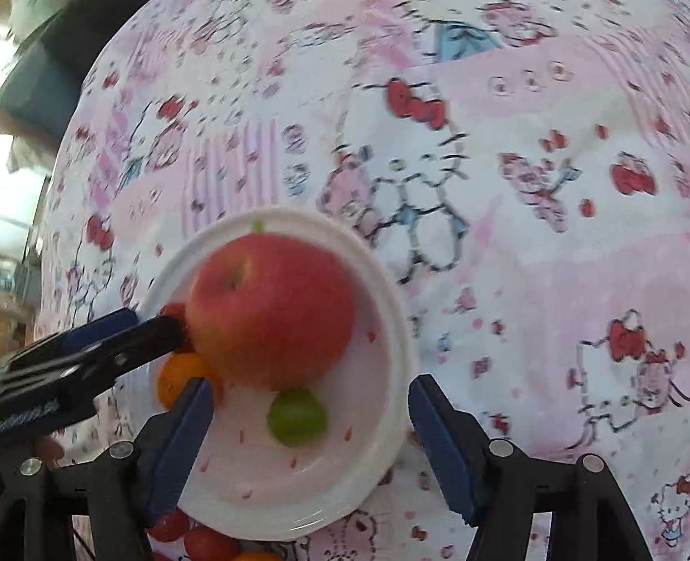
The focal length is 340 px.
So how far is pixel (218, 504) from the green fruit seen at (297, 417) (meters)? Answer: 0.082
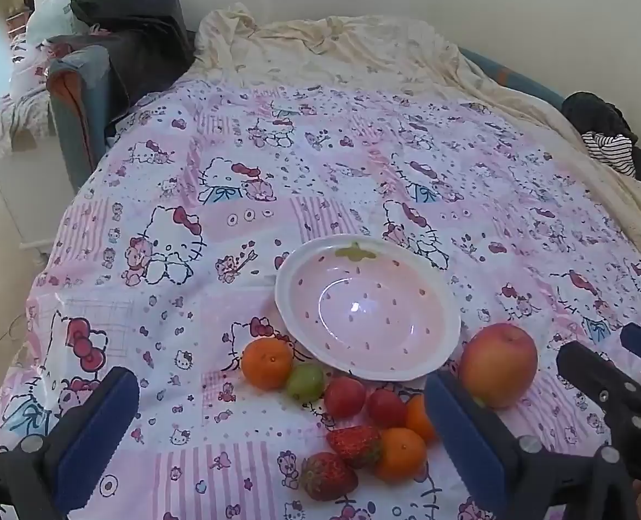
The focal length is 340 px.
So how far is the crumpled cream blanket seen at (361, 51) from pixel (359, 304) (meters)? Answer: 1.327
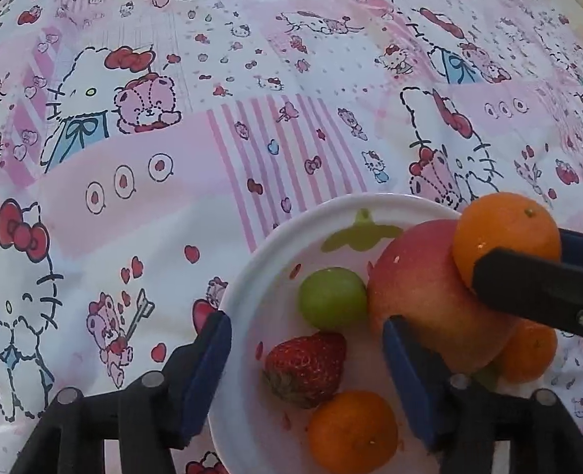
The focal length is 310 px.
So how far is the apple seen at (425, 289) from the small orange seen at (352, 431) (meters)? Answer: 0.067
